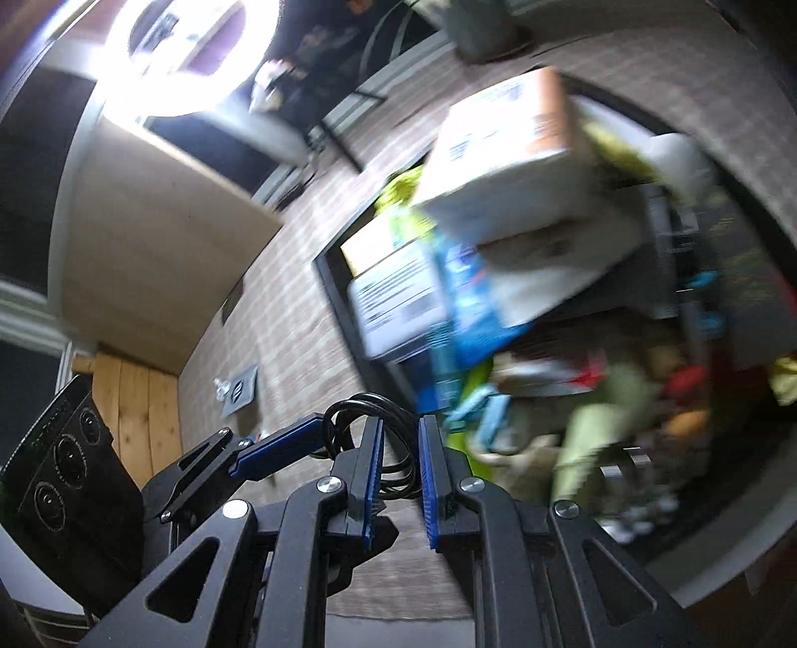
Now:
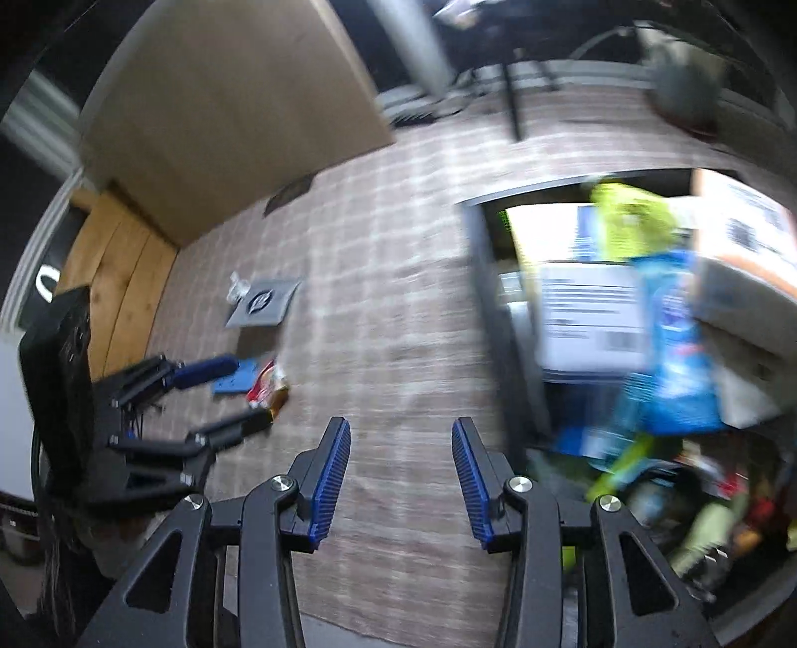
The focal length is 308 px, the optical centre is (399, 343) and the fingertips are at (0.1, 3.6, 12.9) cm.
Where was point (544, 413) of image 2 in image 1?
[409, 387]
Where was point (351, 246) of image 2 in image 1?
[278, 324]
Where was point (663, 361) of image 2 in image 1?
[457, 302]
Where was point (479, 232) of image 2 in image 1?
[326, 277]
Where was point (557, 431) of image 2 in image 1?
[420, 398]
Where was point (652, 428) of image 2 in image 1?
[464, 362]
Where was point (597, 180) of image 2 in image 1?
[388, 181]
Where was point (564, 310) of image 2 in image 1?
[373, 307]
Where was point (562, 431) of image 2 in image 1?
[422, 396]
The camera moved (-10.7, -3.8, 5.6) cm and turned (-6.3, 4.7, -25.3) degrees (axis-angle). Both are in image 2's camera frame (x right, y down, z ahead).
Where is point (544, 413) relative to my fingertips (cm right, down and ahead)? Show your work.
In image 1: (409, 387)
Lens distortion: too large to triangulate
Depth ≈ 15.6 cm
Right of the camera ≈ 8.1 cm
Down from the camera ≈ 4.0 cm
Offset = (right, down, depth) - fingertips = (8.1, 4.0, 15.6) - (0.1, 3.6, 12.9) = (8.0, 0.4, 2.7) cm
Between the fingers? no
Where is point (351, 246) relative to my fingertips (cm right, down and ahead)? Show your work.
In image 1: (278, 324)
Lens distortion: too large to triangulate
Depth ≈ 31.7 cm
Right of the camera ≈ -5.1 cm
Down from the camera ≈ -10.3 cm
Offset = (right, down, depth) - fingertips = (-5.1, -10.3, 31.7) - (0.1, 3.6, 12.9) = (-5.2, -13.9, 18.8) cm
Between the fingers? no
